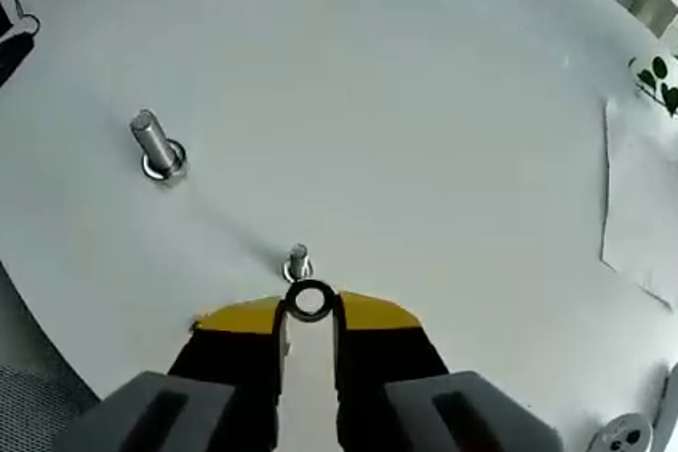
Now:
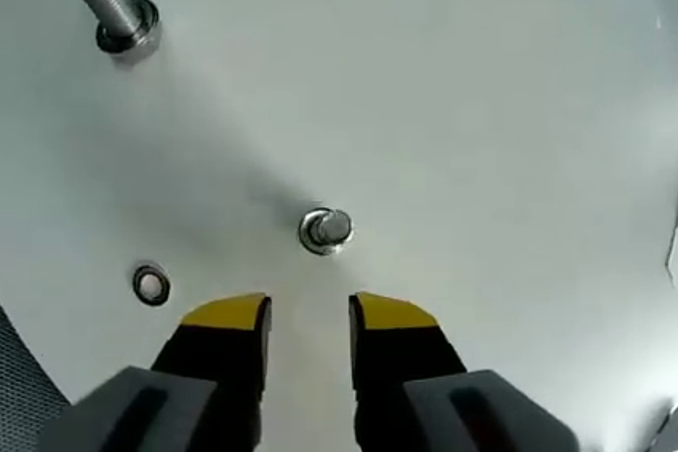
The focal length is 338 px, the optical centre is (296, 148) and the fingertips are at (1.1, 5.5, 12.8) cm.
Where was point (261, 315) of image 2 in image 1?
[279, 318]
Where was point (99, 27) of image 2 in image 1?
[144, 159]
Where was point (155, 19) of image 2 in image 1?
[184, 156]
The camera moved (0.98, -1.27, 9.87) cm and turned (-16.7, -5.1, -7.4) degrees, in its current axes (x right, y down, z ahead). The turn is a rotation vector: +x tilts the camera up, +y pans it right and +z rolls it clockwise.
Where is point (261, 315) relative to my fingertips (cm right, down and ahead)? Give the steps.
In image 1: (279, 318)
Lens distortion: noticeable, but triangulation still works here
With the camera's turn undone = (279, 318) rotated by (16.7, 5.1, 7.4) degrees = (296, 206)
Parallax in y = 206 − 315 = -109 px
Pixels from centre = 206 − 148 = 58 px
Depth = (focal length × move down − pixels from centre × move ahead) / parallax = (338 × (-1.27) − 58 × 9.87) / (-109) = (-429.26 − 572.46) / (-109) = -1001.72 / (-109) = 9.2 cm
Right of the camera ≈ -1.0 cm
Down from the camera ≈ 5.0 cm
Offset = (right, down, depth) − fingertips = (-1.0, 5.0, 9.2) − (1.1, 5.5, 12.8) = (-2.1, -0.5, -3.6) cm
Would closing now pinch that exact spot? maybe
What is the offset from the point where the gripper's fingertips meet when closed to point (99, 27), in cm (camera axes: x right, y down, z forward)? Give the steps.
In image 1: (144, 159)
Lens distortion: too large to triangulate
Depth ≈ 14.9 cm
Right of the camera ≈ -10.5 cm
Down from the camera ≈ -6.4 cm
Offset = (right, down, depth) − fingertips = (-10.5, -6.4, 14.9) − (1.1, 5.5, 12.8) = (-11.6, -11.9, 2.1) cm
Would closing now pinch that exact spot? no
